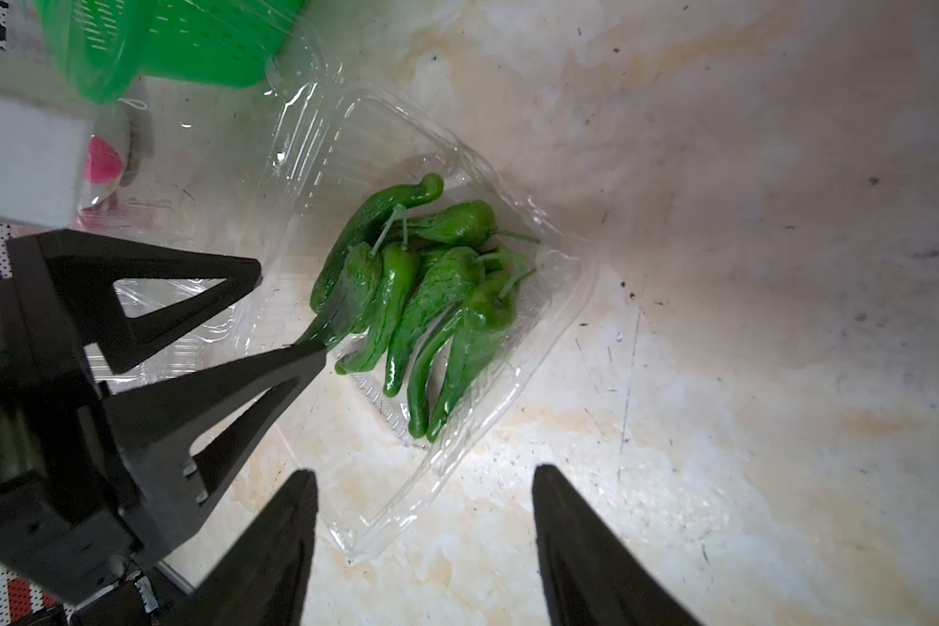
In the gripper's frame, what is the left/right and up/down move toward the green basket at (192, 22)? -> Go 12.4 cm left and 11.8 cm up.
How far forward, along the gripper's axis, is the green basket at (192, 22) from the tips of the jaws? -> Roughly 17.7 cm.
